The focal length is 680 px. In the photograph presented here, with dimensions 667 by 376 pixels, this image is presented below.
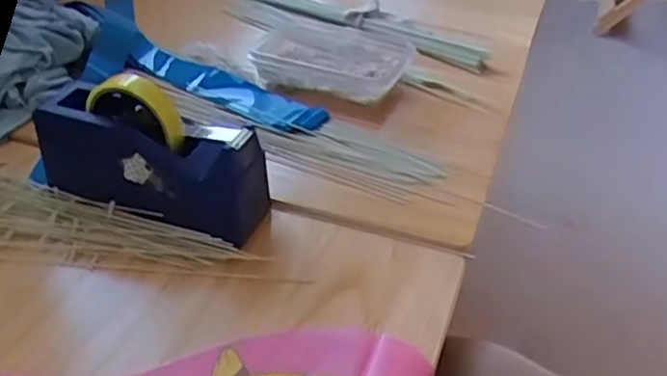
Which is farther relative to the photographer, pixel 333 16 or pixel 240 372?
pixel 333 16

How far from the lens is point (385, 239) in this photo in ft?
2.00

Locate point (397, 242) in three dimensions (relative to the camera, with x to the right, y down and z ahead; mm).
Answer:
(57, 49, 606)

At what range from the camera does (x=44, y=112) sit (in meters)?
0.59

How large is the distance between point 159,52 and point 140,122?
28.9 cm

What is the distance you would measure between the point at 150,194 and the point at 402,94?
0.35 metres

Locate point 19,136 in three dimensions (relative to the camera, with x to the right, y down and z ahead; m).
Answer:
(-0.340, -0.056, 0.733)

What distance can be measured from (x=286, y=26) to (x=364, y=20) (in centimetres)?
11.3

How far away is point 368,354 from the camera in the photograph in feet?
1.64

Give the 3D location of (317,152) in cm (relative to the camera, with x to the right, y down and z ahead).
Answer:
(-1.6, -3.6, 69.9)

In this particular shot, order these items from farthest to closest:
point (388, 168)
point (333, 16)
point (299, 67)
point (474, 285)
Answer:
1. point (474, 285)
2. point (333, 16)
3. point (299, 67)
4. point (388, 168)

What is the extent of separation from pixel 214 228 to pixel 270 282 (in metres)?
0.07

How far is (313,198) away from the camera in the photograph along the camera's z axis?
644 mm

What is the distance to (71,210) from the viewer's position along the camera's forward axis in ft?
1.99

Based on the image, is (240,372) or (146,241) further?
(146,241)

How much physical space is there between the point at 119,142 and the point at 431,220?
0.29 metres

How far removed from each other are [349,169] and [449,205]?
11.0cm

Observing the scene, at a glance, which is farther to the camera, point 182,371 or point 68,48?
point 68,48

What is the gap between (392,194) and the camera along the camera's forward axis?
659 mm

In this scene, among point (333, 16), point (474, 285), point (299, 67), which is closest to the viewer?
point (299, 67)

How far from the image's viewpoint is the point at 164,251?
22.82 inches

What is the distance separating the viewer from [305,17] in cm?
95.8

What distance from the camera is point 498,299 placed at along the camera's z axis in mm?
1577
